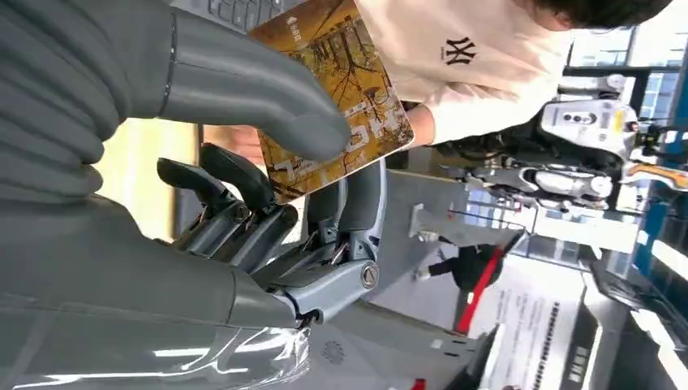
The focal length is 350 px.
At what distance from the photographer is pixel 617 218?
3690mm

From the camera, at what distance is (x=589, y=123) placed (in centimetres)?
153.5

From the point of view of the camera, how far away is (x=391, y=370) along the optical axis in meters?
1.23

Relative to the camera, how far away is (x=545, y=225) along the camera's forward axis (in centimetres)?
394.6

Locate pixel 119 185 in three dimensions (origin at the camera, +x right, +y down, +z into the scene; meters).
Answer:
(-0.206, -0.011, 0.318)

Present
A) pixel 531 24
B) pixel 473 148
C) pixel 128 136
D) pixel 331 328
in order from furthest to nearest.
pixel 473 148, pixel 331 328, pixel 531 24, pixel 128 136

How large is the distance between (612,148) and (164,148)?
5.755 ft

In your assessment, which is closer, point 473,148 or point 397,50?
point 397,50

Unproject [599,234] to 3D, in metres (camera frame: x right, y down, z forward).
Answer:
(2.755, 0.397, 3.764)

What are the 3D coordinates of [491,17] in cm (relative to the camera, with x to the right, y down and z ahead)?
(28.3, -34.8, 67.3)

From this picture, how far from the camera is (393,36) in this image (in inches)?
29.96

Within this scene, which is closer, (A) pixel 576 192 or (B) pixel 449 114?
(B) pixel 449 114

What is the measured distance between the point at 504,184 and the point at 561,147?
296 millimetres

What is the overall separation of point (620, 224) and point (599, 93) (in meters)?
2.76

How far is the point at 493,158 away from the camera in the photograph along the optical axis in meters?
1.77

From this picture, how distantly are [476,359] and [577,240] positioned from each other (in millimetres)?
3515

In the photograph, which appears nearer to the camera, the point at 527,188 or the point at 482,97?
the point at 482,97

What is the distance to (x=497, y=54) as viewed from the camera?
0.68 meters

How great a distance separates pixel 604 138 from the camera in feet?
4.92

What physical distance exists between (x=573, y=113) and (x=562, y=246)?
2830mm

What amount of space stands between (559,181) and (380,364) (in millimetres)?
1114

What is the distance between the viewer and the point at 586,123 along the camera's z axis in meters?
1.54

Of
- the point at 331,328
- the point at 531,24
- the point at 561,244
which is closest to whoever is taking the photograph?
the point at 531,24
